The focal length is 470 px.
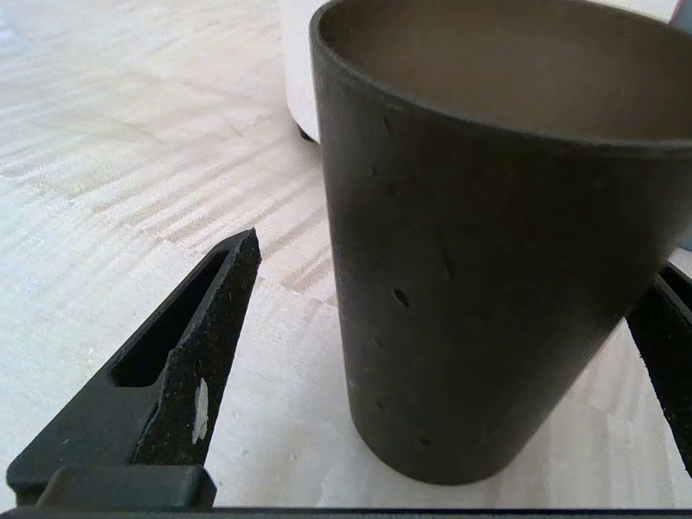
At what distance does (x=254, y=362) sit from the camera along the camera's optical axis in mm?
185

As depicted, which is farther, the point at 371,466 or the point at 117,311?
the point at 117,311

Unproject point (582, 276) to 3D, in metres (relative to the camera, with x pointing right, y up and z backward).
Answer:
(0.038, -0.003, -0.071)

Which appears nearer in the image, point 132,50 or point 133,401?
point 133,401

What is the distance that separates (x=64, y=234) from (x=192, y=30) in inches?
11.70

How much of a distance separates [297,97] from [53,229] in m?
0.143

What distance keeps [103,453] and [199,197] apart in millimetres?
214

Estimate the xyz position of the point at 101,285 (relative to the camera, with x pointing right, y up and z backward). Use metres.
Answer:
(-0.108, -0.012, -0.218)

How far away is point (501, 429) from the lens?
4.53 inches

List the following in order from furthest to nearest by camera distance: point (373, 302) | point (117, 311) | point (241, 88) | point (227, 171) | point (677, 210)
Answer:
point (241, 88) → point (227, 171) → point (117, 311) → point (373, 302) → point (677, 210)

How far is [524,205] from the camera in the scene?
0.201ft

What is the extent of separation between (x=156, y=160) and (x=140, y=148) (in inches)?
0.69

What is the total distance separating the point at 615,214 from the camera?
6.1 cm

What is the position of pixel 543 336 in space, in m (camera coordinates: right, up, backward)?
(0.037, -0.014, -0.083)

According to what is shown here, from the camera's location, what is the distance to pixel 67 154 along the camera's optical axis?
0.294 m

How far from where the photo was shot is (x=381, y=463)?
0.499ft

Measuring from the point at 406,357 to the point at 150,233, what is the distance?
0.185m

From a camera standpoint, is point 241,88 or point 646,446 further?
point 241,88

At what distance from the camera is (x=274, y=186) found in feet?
0.908

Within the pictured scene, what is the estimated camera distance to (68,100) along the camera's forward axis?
1.121 feet

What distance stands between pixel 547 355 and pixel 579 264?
0.090ft

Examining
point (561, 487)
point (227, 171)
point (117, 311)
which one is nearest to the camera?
point (561, 487)

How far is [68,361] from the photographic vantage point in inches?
7.37
